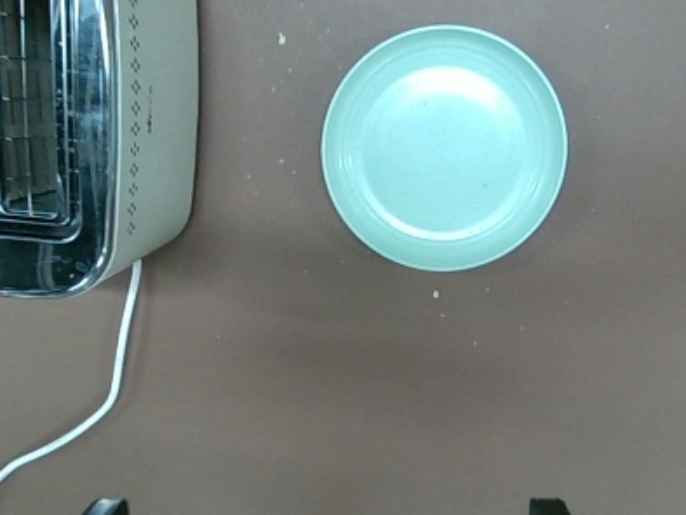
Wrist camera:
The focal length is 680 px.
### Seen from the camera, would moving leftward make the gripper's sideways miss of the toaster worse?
no

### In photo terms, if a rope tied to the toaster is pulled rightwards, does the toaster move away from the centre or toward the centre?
toward the centre

